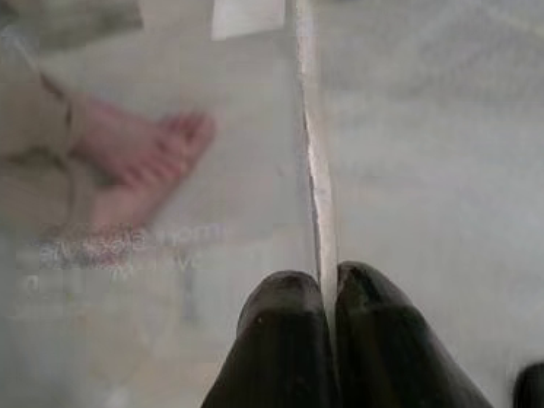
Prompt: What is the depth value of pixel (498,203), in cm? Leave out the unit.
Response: 65.7

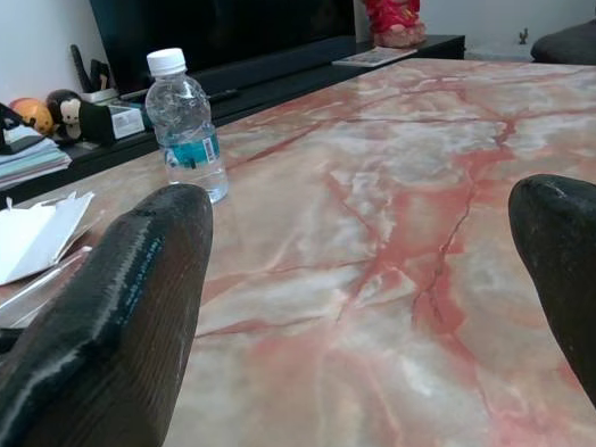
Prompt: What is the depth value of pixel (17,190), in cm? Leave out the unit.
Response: 104.4

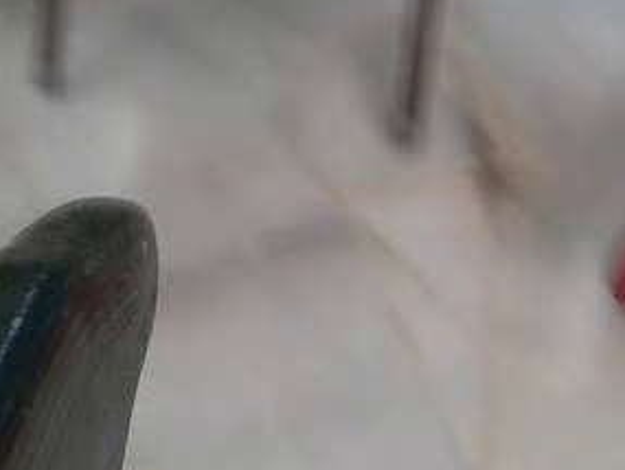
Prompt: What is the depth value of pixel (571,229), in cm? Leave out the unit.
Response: 87.8

